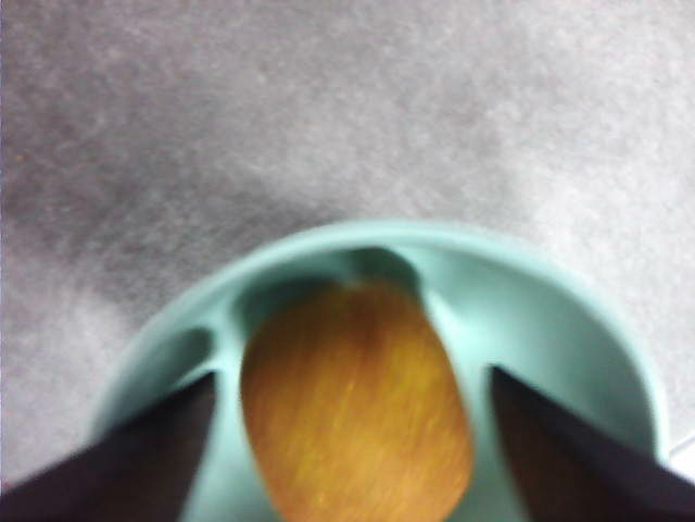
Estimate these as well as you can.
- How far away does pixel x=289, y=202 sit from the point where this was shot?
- That's 13.8 centimetres.
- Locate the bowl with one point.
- x=434, y=233
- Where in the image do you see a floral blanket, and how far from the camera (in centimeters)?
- I don't see any floral blanket in this image.
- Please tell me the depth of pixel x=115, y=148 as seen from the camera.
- I'd estimate 13.0 centimetres.
